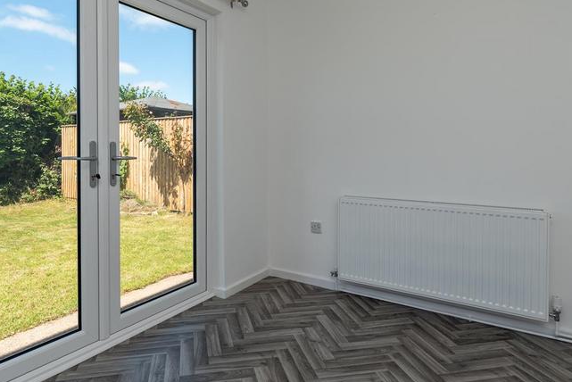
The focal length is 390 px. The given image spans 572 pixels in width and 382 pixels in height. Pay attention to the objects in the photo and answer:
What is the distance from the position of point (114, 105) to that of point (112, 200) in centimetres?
58

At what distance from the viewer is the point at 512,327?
112 inches

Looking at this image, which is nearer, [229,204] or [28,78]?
[28,78]

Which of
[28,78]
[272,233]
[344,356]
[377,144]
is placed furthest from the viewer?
[272,233]

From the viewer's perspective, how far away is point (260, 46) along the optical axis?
11.4 feet

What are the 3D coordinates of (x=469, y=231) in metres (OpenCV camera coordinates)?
(1.23, 0.26, 2.82)

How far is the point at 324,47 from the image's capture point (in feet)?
10.8

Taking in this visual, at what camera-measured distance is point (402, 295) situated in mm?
3208

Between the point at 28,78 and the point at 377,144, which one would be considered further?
the point at 377,144

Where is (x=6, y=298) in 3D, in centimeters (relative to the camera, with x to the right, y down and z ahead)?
(-141, 54, 194)

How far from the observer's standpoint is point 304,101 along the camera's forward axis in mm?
3456

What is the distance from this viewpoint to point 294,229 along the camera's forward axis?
3.66 metres

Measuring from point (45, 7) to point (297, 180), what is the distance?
2.34m

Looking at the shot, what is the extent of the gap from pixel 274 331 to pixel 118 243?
1.17 meters

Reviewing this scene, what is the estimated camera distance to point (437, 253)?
294 cm

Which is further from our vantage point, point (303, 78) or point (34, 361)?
point (303, 78)

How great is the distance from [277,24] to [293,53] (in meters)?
0.34

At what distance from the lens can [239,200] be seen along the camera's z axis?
3373 millimetres

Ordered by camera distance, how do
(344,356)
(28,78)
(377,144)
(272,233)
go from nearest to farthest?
1. (28,78)
2. (344,356)
3. (377,144)
4. (272,233)

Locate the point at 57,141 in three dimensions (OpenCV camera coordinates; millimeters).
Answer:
(-1264, -275, 2048)

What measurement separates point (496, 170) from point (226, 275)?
7.03 ft

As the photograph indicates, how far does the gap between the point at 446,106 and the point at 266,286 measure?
6.80ft

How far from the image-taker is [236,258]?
3.36 metres
